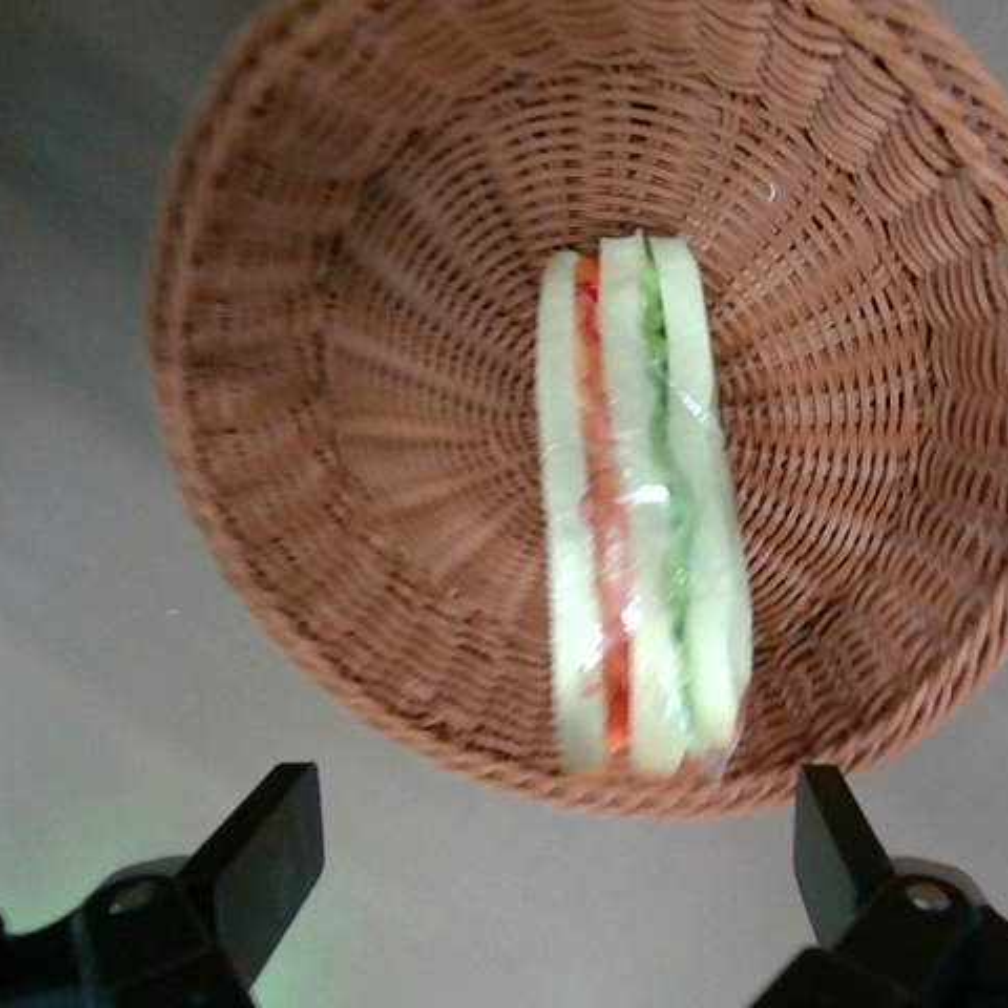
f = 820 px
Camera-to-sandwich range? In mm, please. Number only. 210
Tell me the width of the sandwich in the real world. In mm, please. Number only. 52
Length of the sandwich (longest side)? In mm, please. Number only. 152
